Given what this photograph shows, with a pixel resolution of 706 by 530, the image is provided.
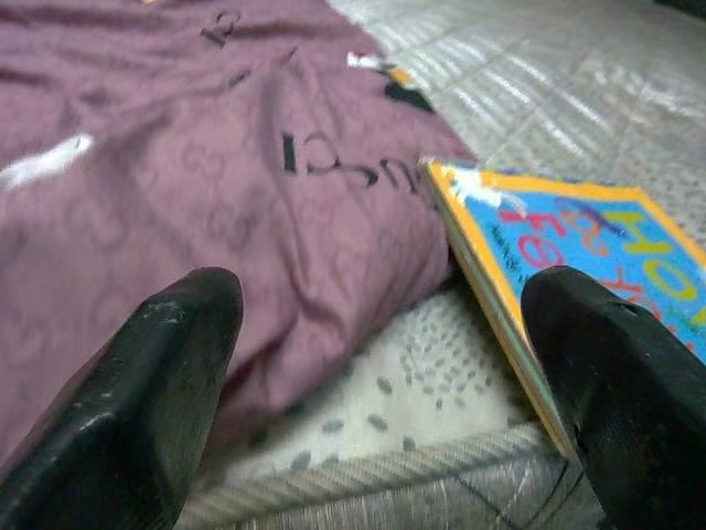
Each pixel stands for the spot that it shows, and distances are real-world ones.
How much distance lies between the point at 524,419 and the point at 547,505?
3.1 cm

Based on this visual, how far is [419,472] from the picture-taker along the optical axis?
5.92 inches

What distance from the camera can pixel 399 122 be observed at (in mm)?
278

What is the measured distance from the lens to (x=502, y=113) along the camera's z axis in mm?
423

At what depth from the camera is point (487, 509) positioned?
157 mm

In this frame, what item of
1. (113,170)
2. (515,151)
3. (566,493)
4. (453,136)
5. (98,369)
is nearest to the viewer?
(98,369)

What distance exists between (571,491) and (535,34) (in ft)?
2.435

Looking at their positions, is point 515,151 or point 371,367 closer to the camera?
point 371,367

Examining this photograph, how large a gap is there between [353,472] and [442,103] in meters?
0.354

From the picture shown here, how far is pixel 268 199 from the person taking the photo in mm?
157

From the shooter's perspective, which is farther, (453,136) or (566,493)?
(453,136)

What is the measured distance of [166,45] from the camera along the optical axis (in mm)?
342

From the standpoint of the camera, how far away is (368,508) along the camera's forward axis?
143 mm

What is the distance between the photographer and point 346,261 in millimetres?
163

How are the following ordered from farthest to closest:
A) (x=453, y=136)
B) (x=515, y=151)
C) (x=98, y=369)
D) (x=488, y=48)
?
(x=488, y=48)
(x=515, y=151)
(x=453, y=136)
(x=98, y=369)

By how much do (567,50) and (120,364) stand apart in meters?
0.781

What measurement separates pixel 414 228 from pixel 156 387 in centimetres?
14.6

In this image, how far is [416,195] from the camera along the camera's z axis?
20.2cm

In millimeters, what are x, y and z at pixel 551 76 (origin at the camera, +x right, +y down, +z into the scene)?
(239, -230, 545)

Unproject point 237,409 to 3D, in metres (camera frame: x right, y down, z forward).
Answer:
(-0.036, 0.045, 0.139)

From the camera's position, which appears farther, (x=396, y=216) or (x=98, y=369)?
(x=396, y=216)

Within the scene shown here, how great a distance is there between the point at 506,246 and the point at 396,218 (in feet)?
0.180

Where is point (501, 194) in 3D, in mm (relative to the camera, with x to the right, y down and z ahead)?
(76, -37, 234)
